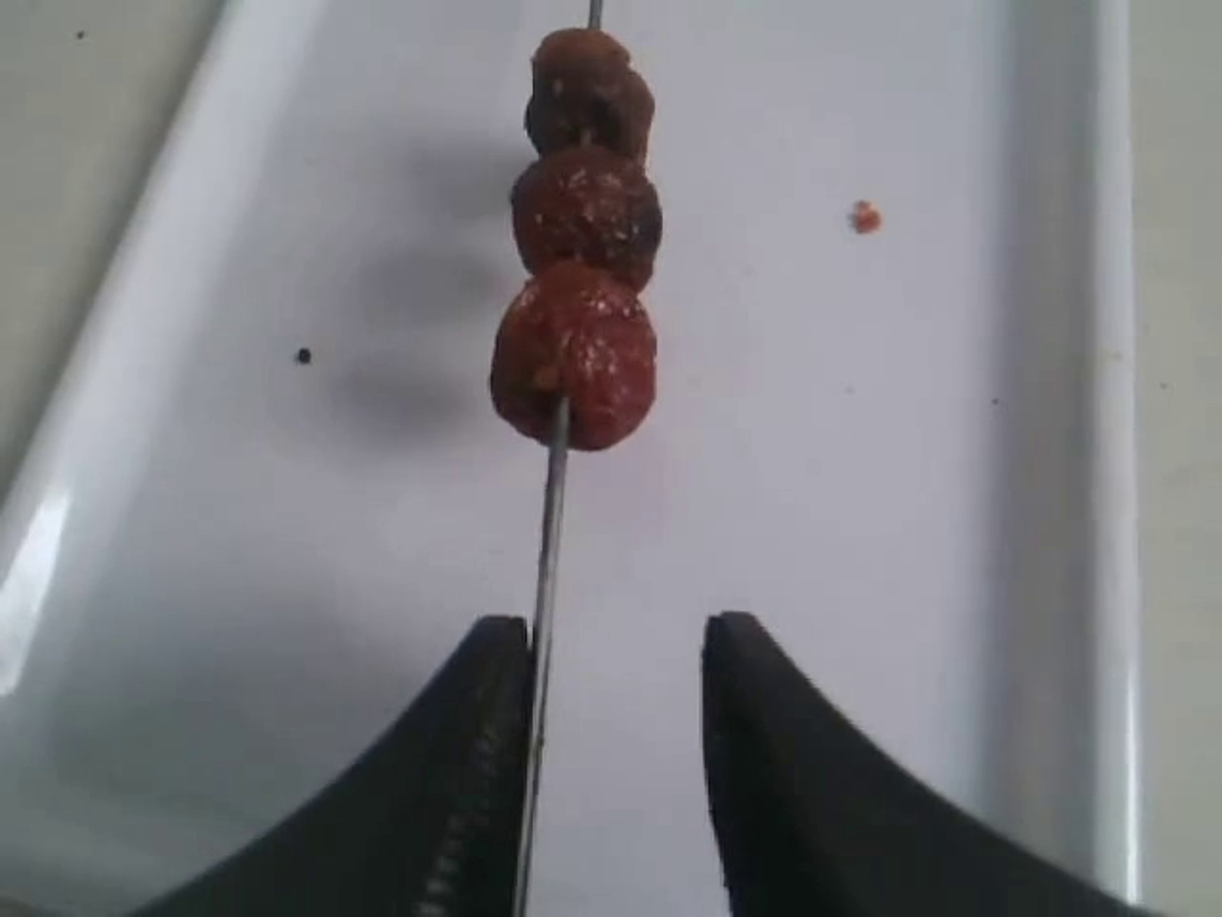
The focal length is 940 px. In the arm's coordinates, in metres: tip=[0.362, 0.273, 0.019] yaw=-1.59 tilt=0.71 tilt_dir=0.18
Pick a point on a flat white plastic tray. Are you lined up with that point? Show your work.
Flat white plastic tray: at (917, 480)
Where the gripper would land, going straight down: (650, 700)
Offset right in the image ≈ 0.046 m
Offset up in the image ≈ 0.038 m
Image right, in the arm's axes = (cos(yaw), sin(yaw)) = (cos(-1.59), sin(-1.59)) = (-0.019, -1.000)
Image up, in the arm's axes = (-sin(yaw), cos(yaw)) = (1.000, -0.019)
Move = offset right × image right + offset up × image up = 0.046 × (-0.019, -1.000) + 0.038 × (1.000, -0.019) = (0.037, -0.047) m
Target = tip + move = (0.362, 0.273) + (0.037, -0.047) = (0.399, 0.226) m
Distance to move = √(0.037² + (-0.047)²) = 0.060 m
Lined up (within 0.02 m)? 0.060 ≥ 0.02, so no
